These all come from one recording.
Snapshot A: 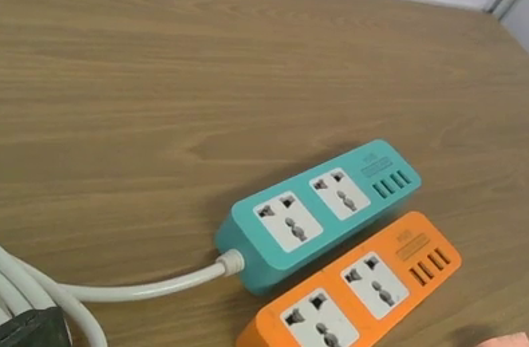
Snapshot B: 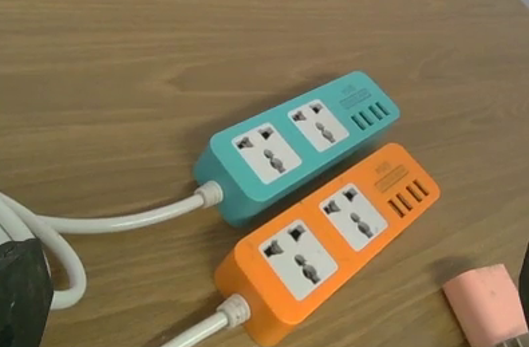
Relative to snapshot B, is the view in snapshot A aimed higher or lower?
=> higher
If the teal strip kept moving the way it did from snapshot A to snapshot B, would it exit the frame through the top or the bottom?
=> the top
